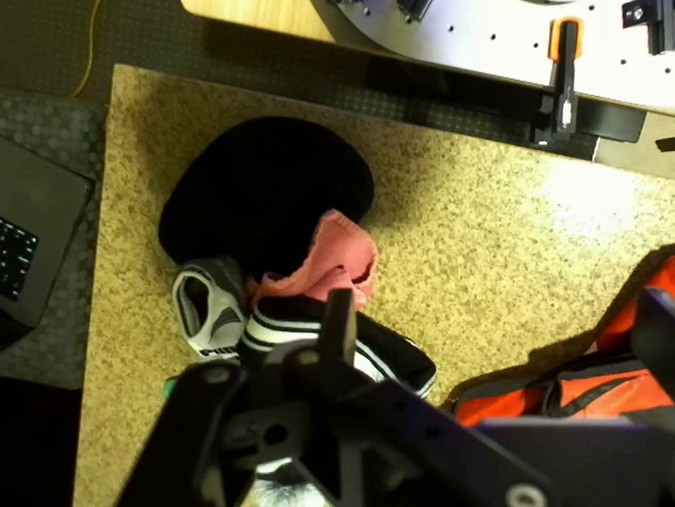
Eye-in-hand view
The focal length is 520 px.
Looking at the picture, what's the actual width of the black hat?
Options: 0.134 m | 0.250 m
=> 0.134 m
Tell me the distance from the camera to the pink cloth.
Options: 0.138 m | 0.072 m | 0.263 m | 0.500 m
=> 0.500 m
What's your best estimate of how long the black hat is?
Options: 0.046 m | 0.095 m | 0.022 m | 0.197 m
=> 0.197 m
